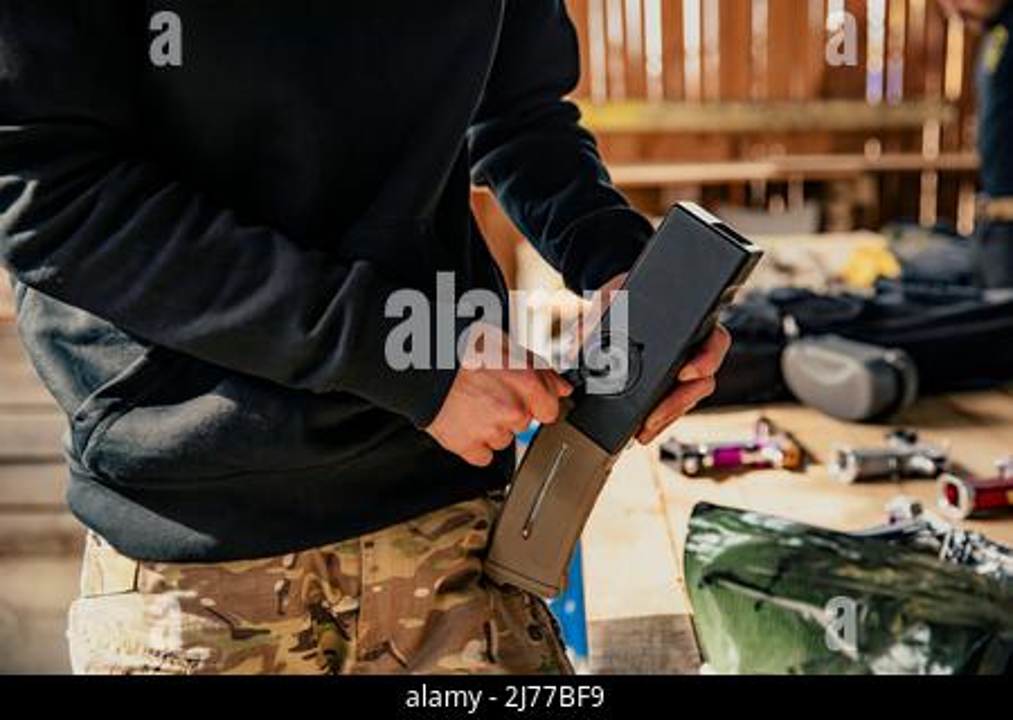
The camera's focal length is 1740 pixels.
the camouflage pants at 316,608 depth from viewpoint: 4.2 ft
